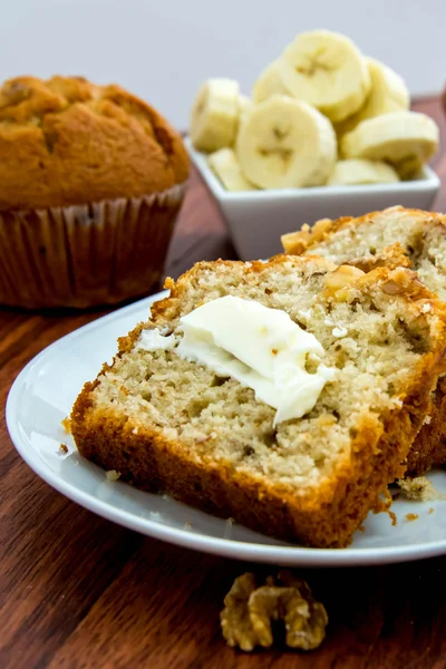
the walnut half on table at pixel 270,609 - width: 2.3 centimeters
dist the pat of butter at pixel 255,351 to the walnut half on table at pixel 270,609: 6.4 centimeters
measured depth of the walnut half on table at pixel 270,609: 26.1 centimeters
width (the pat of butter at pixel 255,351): 2.0 centimeters
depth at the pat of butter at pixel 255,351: 29.0 centimeters
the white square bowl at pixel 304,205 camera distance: 43.1 centimeters
